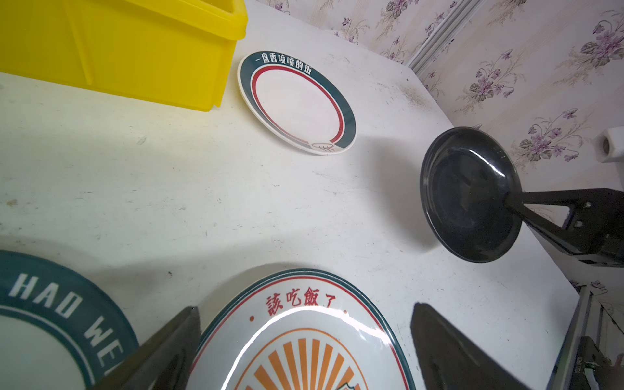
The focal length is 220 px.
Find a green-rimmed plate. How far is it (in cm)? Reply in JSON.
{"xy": [68, 337], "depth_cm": 11.2}
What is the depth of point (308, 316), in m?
0.179
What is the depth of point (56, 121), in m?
0.164
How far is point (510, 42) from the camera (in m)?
0.597
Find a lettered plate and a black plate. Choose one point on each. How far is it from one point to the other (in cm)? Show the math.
Lettered plate: pixel (293, 99), depth ≈ 32.2 cm
Black plate: pixel (469, 175), depth ≈ 27.9 cm
Difference across the image ≈ 25.1 cm
Depth difference = 32.2 − 27.9 = 4.3 cm
Straight-line distance = √(difference across the image² + depth difference²) = √(25.1² + 4.3²) = 25.5 cm
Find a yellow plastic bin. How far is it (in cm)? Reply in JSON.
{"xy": [152, 50], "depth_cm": 16.9}
